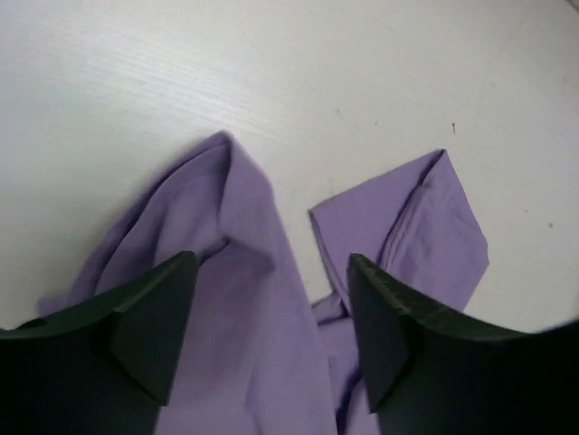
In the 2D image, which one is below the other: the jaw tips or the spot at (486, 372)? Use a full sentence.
In the 2D image, the spot at (486, 372) is below the jaw tips.

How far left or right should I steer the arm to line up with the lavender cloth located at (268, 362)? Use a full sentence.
Lining my fingers up with the lavender cloth located at (268, 362) takes a sideways move of 0.2 in left.

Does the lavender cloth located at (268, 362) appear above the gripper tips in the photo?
No.

